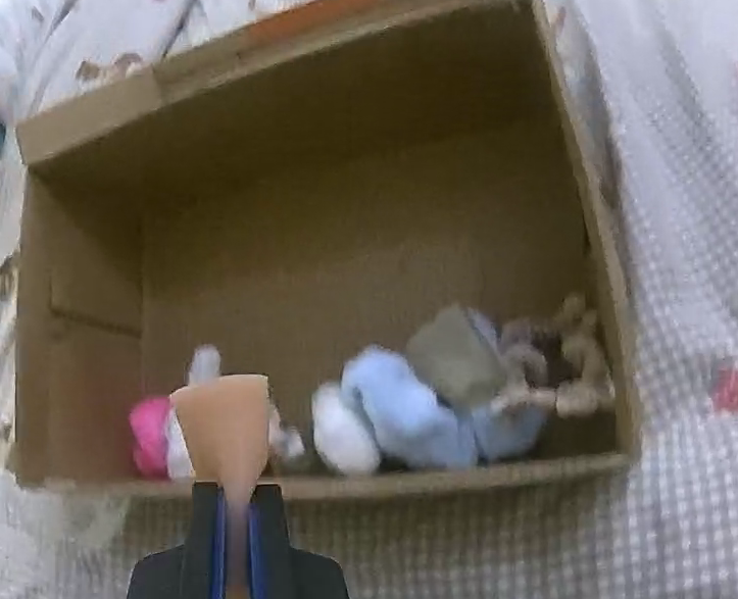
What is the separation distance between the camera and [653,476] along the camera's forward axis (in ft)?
0.777

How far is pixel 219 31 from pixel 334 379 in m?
0.518

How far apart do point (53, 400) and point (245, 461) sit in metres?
0.237

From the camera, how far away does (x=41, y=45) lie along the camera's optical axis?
2.287ft

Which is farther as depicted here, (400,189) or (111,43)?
(111,43)

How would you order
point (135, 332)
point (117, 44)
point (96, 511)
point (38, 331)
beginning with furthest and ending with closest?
1. point (117, 44)
2. point (135, 332)
3. point (96, 511)
4. point (38, 331)

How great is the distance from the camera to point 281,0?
659mm

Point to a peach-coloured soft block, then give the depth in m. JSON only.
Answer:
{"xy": [222, 428], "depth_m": 0.124}

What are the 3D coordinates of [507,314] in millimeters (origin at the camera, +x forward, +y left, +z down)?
(311, -70, 7)

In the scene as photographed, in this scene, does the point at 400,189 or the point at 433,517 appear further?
the point at 400,189

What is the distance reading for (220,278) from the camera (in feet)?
1.239

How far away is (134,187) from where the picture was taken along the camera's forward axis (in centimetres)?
36.3

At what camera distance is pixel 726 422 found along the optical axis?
9.82 inches

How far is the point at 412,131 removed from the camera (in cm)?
33.6

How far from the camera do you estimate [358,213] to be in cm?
35.4

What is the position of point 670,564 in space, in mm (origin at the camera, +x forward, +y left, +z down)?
(213, -124, 99)

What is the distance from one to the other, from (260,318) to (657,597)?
257mm
